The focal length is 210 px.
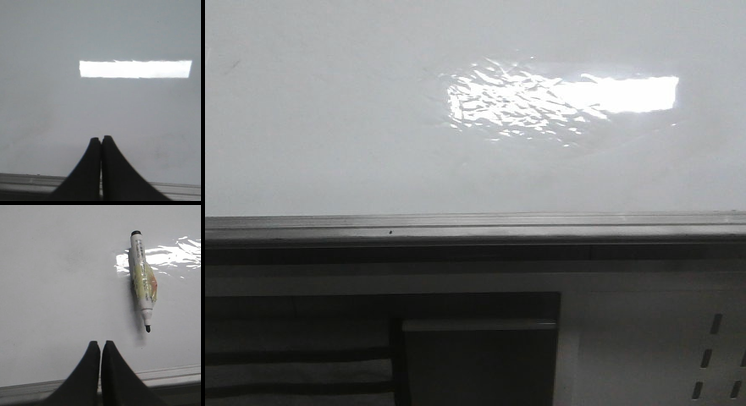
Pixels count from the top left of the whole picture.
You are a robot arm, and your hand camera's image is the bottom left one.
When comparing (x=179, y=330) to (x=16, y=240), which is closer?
(x=179, y=330)

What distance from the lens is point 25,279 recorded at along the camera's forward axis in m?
0.276

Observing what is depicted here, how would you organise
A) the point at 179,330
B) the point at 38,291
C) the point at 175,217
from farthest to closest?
1. the point at 175,217
2. the point at 38,291
3. the point at 179,330

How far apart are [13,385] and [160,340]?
6.93 inches

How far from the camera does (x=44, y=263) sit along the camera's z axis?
282mm

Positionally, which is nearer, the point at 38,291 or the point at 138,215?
the point at 38,291

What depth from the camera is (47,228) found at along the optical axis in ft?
0.974

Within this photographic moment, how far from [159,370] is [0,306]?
0.687 feet

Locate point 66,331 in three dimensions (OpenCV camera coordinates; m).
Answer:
(-0.041, 0.032, 0.255)

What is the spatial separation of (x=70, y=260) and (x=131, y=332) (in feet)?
0.413

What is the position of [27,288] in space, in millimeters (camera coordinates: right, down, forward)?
(-96, -22, 272)

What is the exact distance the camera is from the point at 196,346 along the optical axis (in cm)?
24.4

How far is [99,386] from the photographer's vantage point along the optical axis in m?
0.096

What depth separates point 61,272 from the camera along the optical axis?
27.7 cm

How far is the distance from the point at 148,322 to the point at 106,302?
6.1 centimetres

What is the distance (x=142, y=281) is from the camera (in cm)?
24.1

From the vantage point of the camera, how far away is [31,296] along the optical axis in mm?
269
